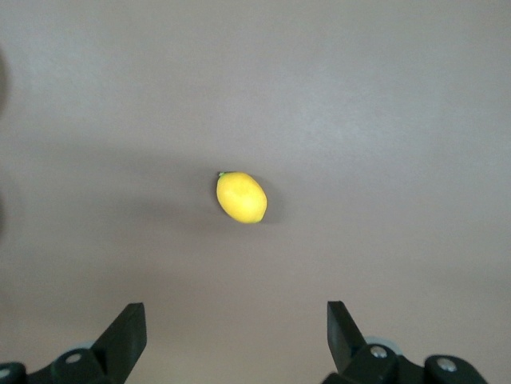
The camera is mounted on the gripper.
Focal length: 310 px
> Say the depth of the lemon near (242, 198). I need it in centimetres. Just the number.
43.0
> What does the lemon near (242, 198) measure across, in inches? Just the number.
2.7
